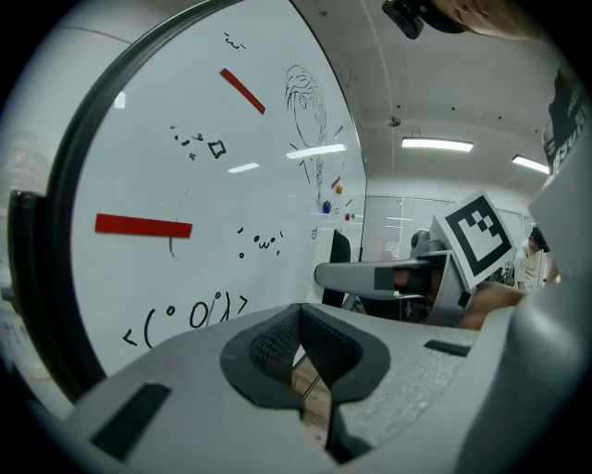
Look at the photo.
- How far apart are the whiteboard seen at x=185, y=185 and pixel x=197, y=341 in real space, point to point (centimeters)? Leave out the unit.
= 9.7
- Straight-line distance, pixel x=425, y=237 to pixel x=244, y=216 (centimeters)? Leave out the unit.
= 19.7
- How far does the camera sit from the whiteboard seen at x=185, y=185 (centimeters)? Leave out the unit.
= 8.1
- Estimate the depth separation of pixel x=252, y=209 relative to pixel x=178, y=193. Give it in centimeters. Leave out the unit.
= 6.1
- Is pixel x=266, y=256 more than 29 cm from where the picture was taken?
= no
